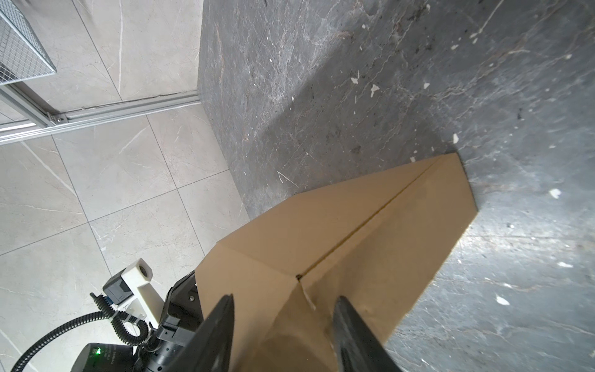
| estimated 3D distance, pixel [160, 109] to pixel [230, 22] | 50 cm |
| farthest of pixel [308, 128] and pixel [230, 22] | pixel [230, 22] |
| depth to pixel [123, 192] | 66 cm |
